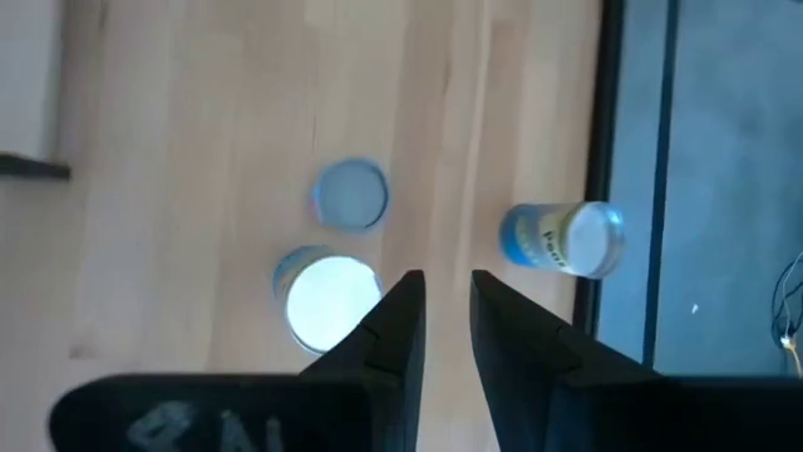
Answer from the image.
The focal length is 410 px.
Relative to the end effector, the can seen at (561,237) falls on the right.
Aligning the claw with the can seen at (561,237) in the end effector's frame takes 5.0 inches to the right and 3.2 inches down.
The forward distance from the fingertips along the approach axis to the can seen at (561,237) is 9.1 inches.
